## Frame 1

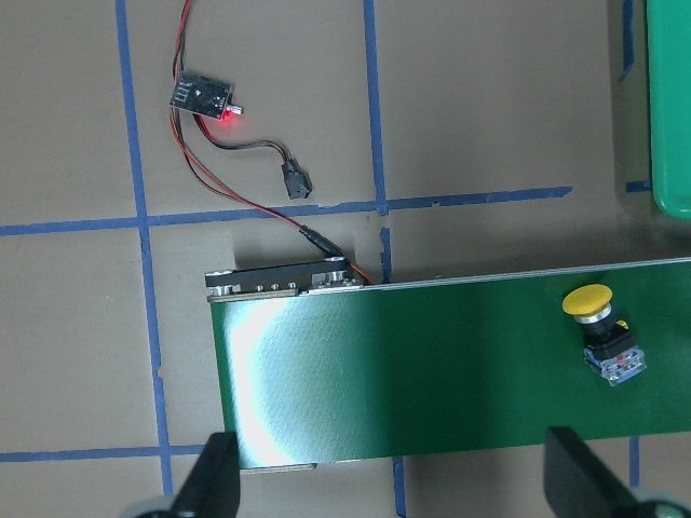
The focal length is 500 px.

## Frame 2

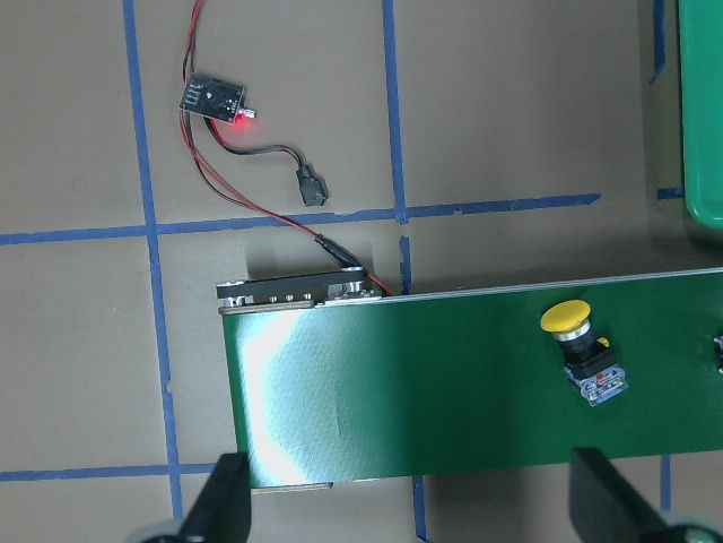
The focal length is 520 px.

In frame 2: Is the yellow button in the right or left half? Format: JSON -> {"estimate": "right"}
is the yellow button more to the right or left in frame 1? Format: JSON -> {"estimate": "right"}
